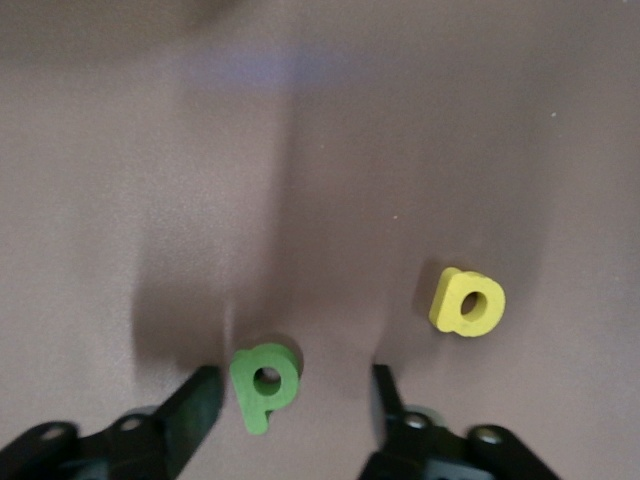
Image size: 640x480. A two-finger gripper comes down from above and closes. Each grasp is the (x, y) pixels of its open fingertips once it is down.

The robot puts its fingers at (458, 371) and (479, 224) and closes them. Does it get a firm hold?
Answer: Yes

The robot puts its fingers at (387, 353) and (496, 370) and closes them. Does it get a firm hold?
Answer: No

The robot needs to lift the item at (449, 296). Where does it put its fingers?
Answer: [[408, 293], [521, 308]]

